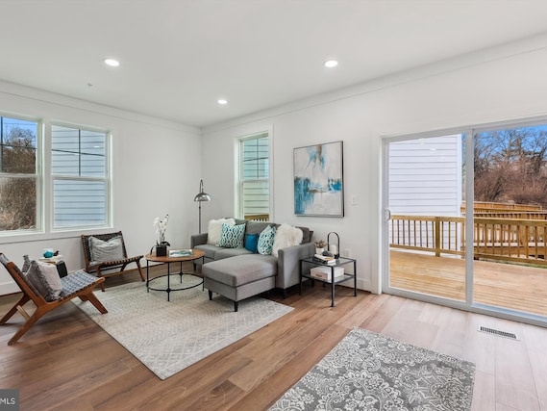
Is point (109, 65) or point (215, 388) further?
point (109, 65)

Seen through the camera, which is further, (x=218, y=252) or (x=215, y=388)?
(x=218, y=252)

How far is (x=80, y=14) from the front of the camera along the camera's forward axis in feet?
7.06

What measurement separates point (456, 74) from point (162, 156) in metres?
4.56

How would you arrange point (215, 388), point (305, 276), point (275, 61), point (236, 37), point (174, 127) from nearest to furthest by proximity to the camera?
point (215, 388), point (236, 37), point (275, 61), point (305, 276), point (174, 127)

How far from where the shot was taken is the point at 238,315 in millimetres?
2903

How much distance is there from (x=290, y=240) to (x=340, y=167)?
1197mm

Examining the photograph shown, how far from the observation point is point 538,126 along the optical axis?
279cm

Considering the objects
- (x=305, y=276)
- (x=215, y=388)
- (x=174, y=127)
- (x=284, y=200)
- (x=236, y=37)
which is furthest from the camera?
(x=174, y=127)

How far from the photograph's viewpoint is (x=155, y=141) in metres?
5.00

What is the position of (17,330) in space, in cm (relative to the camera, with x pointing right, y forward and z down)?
(-243, 251, 119)

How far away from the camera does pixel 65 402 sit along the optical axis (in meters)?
1.65

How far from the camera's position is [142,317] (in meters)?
2.83

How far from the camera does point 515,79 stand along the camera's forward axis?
2.73 m

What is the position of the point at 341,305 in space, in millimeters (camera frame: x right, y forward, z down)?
(779, 3220, 1151)

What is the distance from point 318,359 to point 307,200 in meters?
2.36

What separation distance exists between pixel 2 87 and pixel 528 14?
18.4 ft

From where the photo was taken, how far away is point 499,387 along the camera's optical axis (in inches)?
73.9

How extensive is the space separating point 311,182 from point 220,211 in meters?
2.16

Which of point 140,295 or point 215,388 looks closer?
point 215,388

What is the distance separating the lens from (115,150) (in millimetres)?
4466

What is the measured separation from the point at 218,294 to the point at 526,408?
2630 mm

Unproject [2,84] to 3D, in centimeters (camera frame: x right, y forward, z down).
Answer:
(-346, 335, -154)
